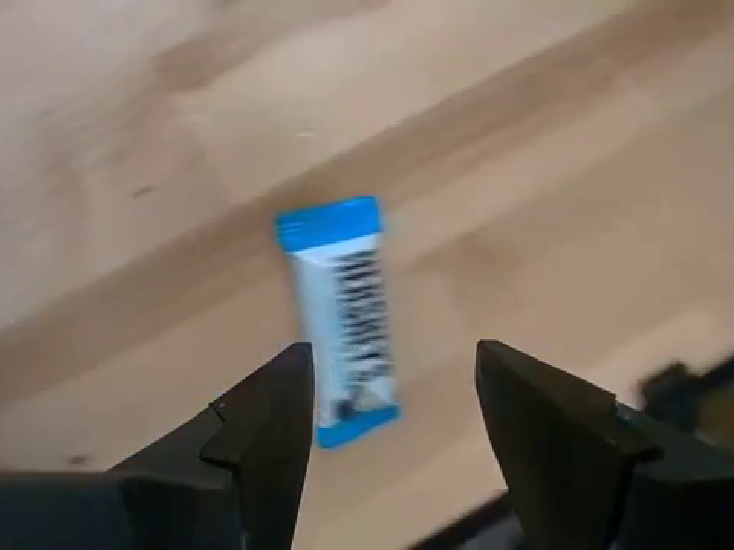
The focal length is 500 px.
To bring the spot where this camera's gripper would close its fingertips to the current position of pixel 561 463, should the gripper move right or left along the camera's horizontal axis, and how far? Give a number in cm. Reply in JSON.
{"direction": "right", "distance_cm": 2.3}

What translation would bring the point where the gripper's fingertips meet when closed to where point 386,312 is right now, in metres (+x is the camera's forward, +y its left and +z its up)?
(0.088, -0.002, 0.005)

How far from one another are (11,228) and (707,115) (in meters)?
0.260

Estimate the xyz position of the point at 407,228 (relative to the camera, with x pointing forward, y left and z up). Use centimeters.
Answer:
(18.7, -1.5, 1.7)

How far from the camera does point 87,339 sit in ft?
0.547

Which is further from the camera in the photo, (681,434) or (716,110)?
(716,110)

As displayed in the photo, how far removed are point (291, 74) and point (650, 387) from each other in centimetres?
23.4

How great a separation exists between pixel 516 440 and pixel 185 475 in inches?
2.31

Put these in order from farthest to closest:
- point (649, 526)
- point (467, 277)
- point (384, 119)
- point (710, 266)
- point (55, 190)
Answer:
point (710, 266) → point (467, 277) → point (384, 119) → point (55, 190) → point (649, 526)

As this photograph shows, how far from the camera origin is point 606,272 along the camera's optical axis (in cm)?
22.5

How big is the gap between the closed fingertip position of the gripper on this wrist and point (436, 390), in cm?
12.0

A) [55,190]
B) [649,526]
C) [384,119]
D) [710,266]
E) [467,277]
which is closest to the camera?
[649,526]

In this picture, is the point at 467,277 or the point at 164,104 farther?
the point at 467,277

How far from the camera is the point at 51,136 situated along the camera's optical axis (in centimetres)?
14.1

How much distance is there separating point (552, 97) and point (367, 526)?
210mm

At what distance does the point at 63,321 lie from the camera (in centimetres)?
16.2

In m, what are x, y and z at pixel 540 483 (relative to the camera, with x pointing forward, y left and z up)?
(0.078, -0.027, -0.033)

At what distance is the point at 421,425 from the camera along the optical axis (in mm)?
229

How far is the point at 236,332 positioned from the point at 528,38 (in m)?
0.146

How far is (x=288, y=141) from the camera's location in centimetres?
16.2

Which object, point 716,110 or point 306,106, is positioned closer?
point 306,106

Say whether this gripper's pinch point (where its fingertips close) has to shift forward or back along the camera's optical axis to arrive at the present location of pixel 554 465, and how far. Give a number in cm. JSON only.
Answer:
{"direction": "back", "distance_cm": 3.6}

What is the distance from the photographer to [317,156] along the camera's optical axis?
0.166 metres

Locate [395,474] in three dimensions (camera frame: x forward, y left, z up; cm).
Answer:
(23.5, -1.3, -9.5)

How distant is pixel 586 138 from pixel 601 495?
0.163 metres

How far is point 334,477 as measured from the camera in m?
0.225

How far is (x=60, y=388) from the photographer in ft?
0.557
